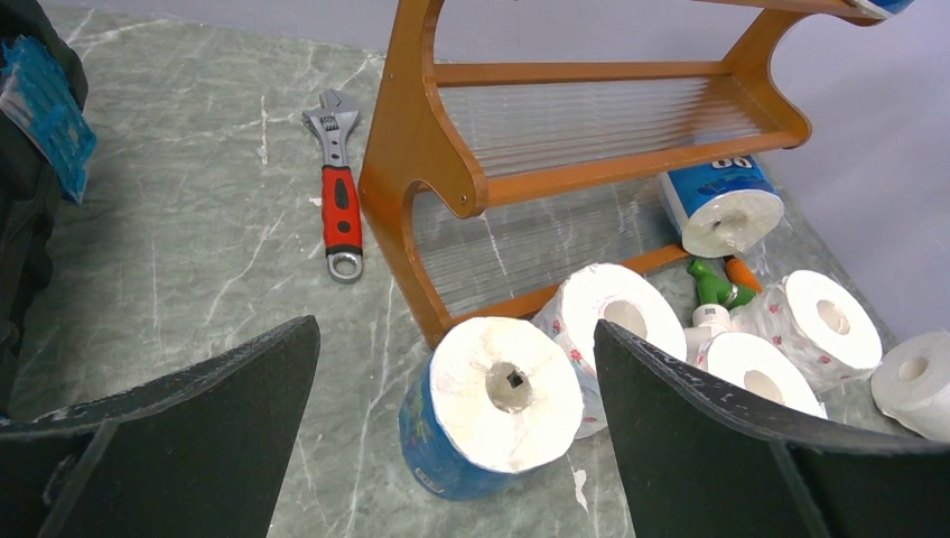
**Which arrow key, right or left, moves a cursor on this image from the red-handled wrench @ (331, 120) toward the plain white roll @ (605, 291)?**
Right.

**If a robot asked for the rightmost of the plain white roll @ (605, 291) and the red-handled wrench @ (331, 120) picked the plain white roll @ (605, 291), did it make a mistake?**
No.

